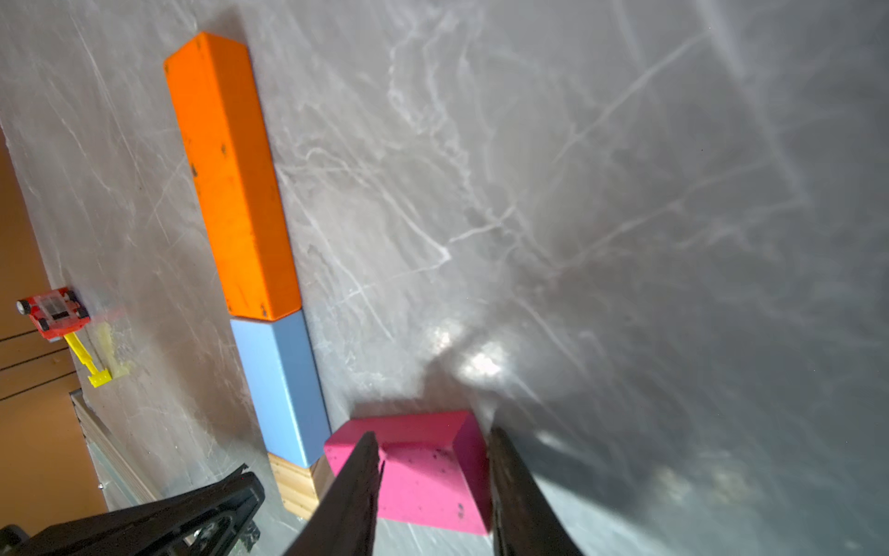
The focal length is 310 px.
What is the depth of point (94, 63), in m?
0.161
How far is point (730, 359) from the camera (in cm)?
6.3
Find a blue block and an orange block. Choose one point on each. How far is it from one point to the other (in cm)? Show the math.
Blue block: pixel (273, 344), depth: about 11.6 cm
Orange block: pixel (211, 84), depth: about 9.8 cm
Offset in the image plane: about 8.1 cm
Depth offset = 11.6 - 9.8 = 1.8 cm
Distance = sqrt(offset in the image plane^2 + depth offset^2) = sqrt(8.1^2 + 1.8^2) = 8.3 cm
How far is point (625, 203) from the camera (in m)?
0.065
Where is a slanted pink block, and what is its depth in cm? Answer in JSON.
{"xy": [433, 452], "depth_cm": 9.1}
